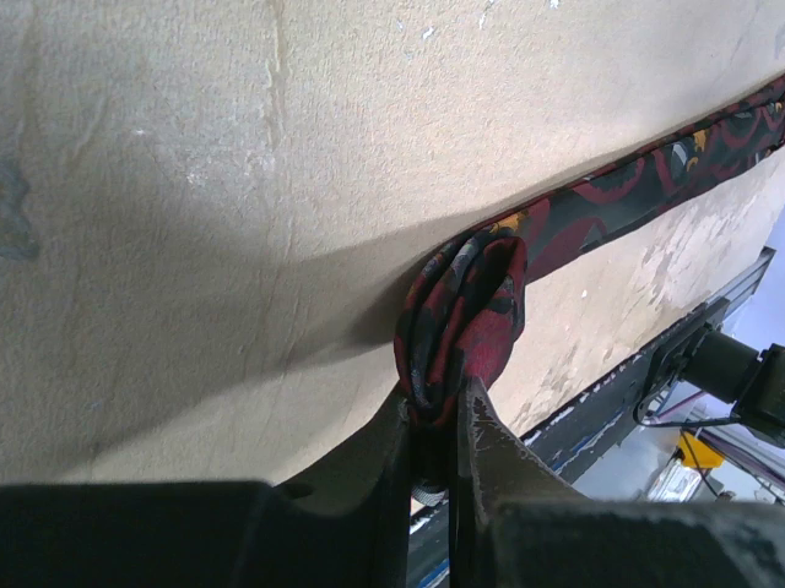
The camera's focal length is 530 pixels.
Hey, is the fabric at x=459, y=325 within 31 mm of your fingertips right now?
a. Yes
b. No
a
